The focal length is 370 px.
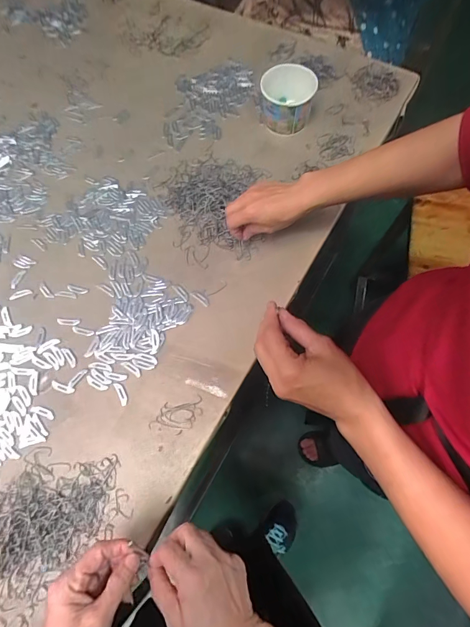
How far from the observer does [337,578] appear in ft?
3.444

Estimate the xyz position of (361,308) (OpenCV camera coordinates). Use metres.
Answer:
(0.425, -0.018, 1.244)

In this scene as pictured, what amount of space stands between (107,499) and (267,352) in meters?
0.316

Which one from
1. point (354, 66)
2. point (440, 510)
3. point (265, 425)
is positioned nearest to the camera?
point (440, 510)

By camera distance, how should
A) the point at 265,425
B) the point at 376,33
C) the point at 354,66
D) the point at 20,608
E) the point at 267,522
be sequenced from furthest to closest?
1. the point at 265,425
2. the point at 267,522
3. the point at 376,33
4. the point at 354,66
5. the point at 20,608

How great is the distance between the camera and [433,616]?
1033mm

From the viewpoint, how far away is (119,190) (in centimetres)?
64.5

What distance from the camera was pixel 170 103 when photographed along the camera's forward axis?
2.276 ft

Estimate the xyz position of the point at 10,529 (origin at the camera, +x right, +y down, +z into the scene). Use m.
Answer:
(-0.279, 0.269, 0.461)

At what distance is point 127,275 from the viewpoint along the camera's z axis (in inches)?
23.21

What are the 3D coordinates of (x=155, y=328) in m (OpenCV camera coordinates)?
(-0.120, 0.022, 0.555)

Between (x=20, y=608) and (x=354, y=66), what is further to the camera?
(x=354, y=66)

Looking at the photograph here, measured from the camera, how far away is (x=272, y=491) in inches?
45.29

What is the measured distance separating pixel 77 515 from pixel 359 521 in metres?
0.949

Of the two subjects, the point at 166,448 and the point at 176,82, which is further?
the point at 176,82

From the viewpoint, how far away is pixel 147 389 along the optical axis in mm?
528

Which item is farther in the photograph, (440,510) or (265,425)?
(265,425)

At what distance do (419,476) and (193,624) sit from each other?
0.223 m

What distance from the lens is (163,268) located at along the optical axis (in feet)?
1.938

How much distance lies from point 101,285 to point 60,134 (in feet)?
1.071

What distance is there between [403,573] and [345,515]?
0.213 metres

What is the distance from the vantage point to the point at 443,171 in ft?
1.377

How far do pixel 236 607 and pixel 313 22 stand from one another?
1.028m
